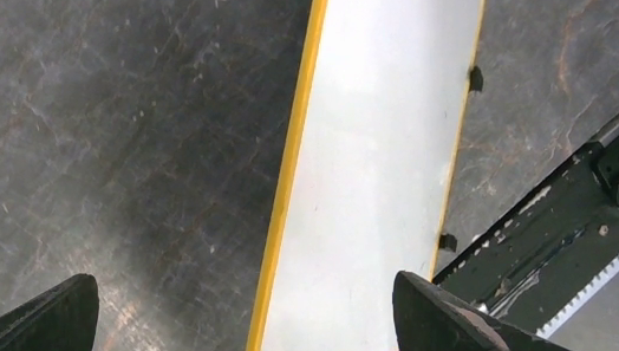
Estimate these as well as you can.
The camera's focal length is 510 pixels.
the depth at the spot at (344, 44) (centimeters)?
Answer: Approximately 28.2 centimeters
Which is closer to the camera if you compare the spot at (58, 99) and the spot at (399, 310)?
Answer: The spot at (399, 310)
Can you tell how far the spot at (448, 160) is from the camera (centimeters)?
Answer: Approximately 48.2 centimeters
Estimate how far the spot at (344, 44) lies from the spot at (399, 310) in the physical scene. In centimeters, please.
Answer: Approximately 17.7 centimeters
